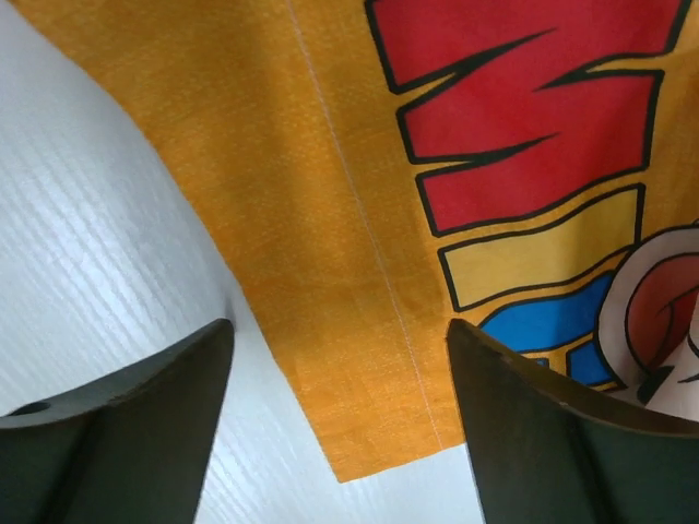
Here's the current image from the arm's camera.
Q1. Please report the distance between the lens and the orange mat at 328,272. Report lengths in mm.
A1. 144 millimetres

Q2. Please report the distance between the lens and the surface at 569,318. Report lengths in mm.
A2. 166 millimetres

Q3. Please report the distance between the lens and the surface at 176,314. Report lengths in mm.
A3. 145 millimetres

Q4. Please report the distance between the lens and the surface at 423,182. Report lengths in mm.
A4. 132 millimetres

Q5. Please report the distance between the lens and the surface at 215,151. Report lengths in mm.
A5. 119 millimetres

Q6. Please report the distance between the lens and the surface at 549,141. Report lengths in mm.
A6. 129 millimetres

